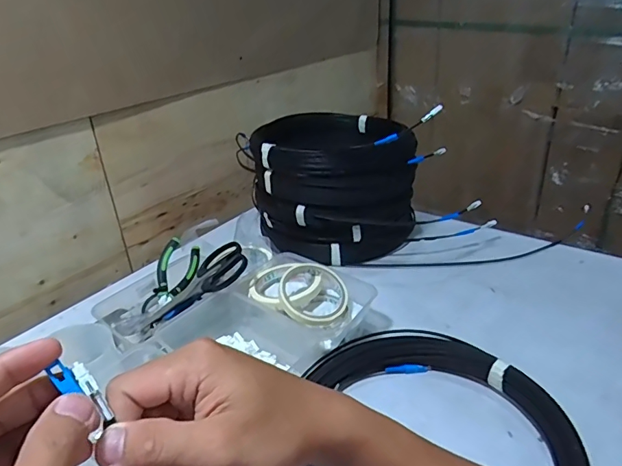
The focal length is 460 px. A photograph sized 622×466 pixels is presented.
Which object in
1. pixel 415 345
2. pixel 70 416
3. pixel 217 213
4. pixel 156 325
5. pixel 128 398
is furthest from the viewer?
pixel 217 213

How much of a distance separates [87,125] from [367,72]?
2.991 ft

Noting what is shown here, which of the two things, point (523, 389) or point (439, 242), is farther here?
point (439, 242)

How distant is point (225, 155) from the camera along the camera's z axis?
1.070 meters

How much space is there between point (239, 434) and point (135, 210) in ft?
2.563

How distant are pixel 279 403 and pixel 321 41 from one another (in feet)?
4.718

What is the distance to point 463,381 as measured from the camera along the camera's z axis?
1.773 feet

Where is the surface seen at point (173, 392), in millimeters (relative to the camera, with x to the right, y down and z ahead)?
(-70, 82, 238)

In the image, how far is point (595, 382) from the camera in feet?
1.727

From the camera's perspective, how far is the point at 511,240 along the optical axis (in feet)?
2.669

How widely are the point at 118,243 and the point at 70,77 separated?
0.319 metres

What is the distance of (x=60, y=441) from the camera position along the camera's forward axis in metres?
0.192

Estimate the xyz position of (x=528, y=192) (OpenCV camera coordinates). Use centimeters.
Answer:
(62.1, -11.5, 132.8)

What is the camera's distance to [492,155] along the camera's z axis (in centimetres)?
135.4

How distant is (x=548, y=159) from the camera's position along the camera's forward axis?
1.253 meters

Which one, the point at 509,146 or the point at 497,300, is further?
the point at 509,146

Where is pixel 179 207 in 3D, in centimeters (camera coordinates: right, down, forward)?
(-28.4, -5.4, 100.3)

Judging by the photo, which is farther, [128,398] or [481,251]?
[481,251]

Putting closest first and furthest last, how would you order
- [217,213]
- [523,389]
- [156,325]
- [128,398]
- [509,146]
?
[128,398], [523,389], [156,325], [217,213], [509,146]

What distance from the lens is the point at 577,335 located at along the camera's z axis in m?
0.587

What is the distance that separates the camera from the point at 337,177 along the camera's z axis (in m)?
0.690

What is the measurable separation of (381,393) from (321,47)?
1.256 m

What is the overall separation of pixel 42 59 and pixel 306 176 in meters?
0.439
